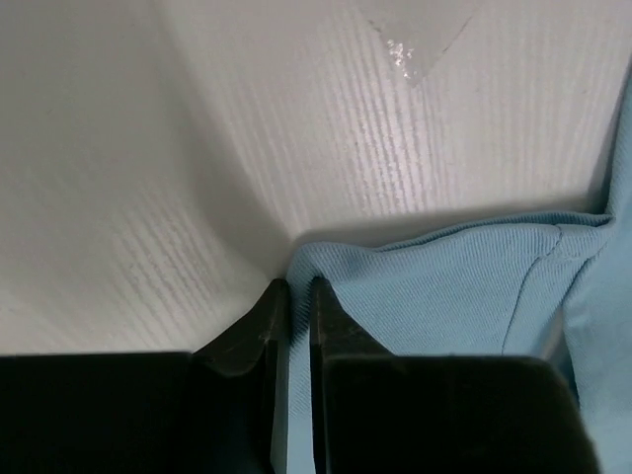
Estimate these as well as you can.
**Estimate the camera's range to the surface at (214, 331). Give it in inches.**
around 6.0in

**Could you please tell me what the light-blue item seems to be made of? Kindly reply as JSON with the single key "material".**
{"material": "fabric"}

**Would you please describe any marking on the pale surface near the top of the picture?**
There is a greyish, pointed patch with a few small, bright specks near its tip.

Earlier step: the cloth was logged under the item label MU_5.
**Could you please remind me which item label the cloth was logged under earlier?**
The cloth was logged under the item label MU_5.

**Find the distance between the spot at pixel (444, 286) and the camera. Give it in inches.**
around 6.3in

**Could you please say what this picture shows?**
A close-up view shows two dark gripper fingers at the edge of a piece of light-blue cloth lying on a pale surface, with more blue cloth at the right.

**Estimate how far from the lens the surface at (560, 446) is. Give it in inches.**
around 1.1in

